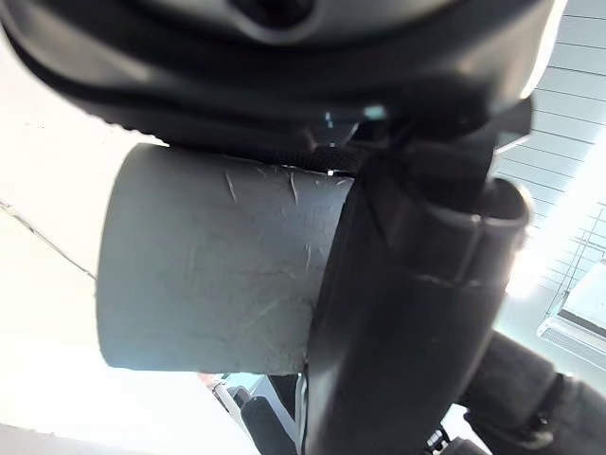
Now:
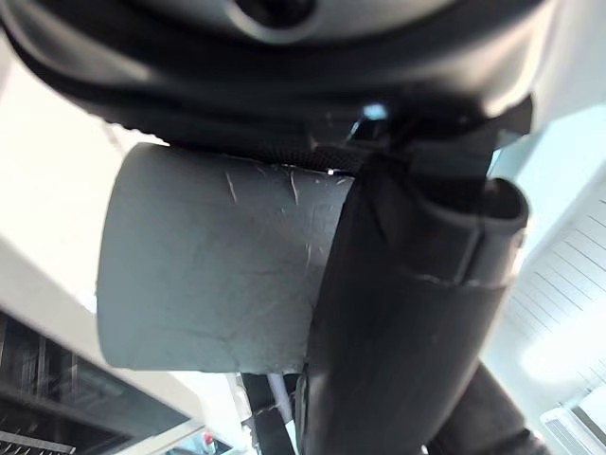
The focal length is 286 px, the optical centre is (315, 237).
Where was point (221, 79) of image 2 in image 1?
on the gripper
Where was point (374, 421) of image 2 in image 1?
on the gripper
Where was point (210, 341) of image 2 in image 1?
moved
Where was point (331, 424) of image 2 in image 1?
on the gripper
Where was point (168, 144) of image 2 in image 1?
on the gripper
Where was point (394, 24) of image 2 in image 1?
on the gripper
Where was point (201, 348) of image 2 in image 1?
moved
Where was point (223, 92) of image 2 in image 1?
on the gripper
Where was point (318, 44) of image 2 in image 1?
on the gripper
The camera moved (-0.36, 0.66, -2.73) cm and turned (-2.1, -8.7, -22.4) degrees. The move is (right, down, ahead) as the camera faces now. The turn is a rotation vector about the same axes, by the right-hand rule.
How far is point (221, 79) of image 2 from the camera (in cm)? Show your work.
In image 1: it moves with the camera, so can't triangulate
Depth by eye ≈ 4.8 cm
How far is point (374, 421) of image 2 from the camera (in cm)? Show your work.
In image 1: it moves with the camera, so can't triangulate
Depth by eye ≈ 6.6 cm
